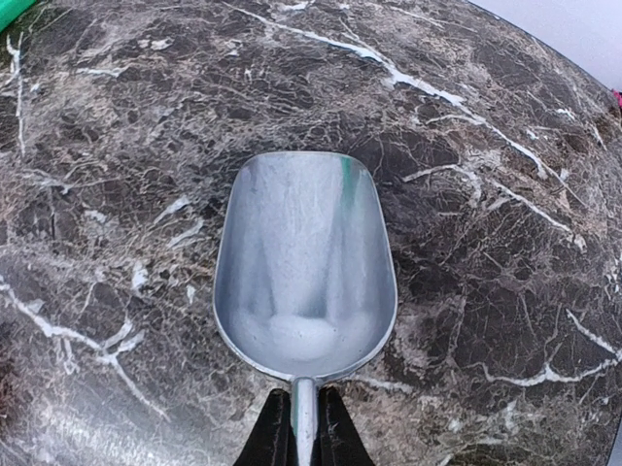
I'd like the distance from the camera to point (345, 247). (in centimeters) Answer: In this image, the depth of point (345, 247) is roughly 13.8 cm.
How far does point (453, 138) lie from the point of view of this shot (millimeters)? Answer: The z-distance from the camera to point (453, 138) is 201 mm.
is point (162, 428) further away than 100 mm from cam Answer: yes
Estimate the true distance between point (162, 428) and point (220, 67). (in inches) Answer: distance from point (162, 428) to point (220, 67) is roughly 8.7 in
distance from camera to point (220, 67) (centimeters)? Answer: The range from the camera to point (220, 67) is 19.7 cm.
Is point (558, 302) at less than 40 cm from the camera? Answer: yes
